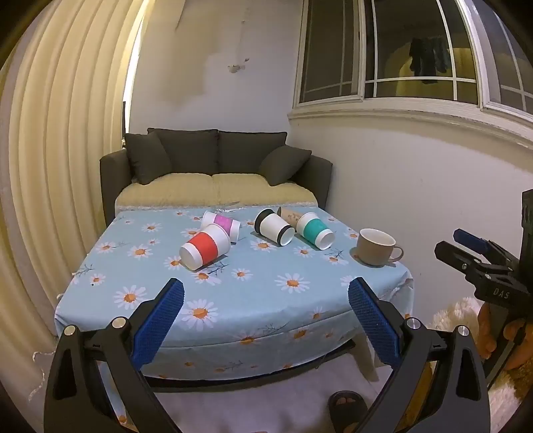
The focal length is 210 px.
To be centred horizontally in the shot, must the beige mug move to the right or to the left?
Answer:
Left.
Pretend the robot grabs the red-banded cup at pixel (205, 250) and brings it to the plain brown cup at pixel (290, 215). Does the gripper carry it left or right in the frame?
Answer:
Right.
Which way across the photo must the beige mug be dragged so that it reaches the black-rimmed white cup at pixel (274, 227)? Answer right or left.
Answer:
Left.
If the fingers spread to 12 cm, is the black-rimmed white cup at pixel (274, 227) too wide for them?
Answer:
No.
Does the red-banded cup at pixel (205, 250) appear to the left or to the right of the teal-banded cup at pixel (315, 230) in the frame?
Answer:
Left.
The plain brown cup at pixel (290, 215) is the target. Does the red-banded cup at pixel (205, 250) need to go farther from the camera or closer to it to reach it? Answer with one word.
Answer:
Farther.
